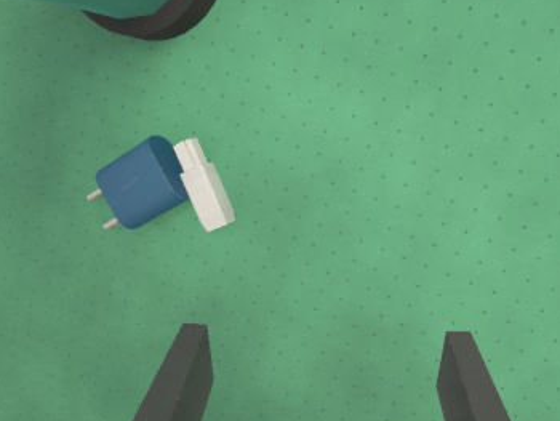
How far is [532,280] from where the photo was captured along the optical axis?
0.697 feet

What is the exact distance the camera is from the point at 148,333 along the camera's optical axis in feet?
1.002

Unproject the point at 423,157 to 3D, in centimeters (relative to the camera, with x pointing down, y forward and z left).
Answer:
(-2.5, 22.1, -6.9)

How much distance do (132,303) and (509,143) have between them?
239mm

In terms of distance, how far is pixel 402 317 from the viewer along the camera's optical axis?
9.46 inches

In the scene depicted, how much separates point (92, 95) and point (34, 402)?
0.761ft

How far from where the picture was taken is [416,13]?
0.211 metres

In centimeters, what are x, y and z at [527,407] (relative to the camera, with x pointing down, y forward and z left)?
(10.1, 22.4, -12.7)

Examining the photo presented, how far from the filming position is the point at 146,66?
0.879 ft

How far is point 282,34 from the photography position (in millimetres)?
236

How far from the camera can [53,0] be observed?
0.202 meters

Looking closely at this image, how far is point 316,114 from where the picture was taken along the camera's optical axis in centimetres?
23.7
